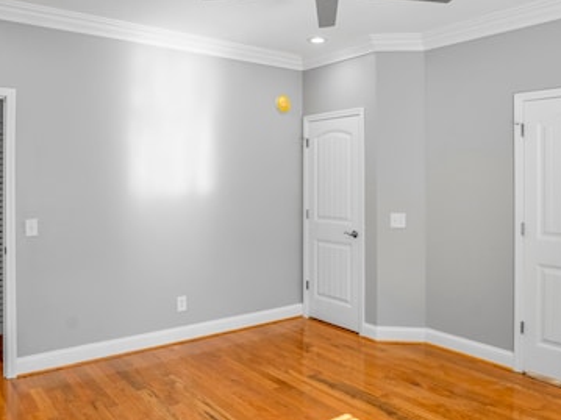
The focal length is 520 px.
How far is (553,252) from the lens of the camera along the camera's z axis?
3605 millimetres

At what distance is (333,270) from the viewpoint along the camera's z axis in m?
5.13

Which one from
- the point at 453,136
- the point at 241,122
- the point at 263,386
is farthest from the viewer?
the point at 241,122

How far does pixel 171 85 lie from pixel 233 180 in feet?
3.36

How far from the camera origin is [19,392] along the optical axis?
3.57 meters

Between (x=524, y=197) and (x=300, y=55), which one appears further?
(x=300, y=55)

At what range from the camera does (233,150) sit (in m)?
5.03

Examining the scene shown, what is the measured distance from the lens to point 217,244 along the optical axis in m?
4.93

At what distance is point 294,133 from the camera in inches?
215

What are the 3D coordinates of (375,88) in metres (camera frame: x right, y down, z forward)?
(0.86, -1.08, 4.65)

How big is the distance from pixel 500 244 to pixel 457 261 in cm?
42

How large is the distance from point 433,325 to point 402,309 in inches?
11.9

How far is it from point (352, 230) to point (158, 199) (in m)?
1.80

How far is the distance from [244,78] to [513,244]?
288 centimetres

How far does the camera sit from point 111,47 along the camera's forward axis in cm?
430

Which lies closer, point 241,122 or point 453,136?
point 453,136

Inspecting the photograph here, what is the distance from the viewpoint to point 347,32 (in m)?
4.44

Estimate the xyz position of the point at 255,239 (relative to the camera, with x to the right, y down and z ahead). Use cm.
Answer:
(-24, 30, 517)

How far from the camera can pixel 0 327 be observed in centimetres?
499

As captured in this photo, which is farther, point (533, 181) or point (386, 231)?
point (386, 231)

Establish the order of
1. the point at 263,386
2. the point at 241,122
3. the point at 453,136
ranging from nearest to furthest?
the point at 263,386 < the point at 453,136 < the point at 241,122

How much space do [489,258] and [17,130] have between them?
3.71 meters

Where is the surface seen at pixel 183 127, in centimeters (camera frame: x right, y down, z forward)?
(-85, -73, 471)
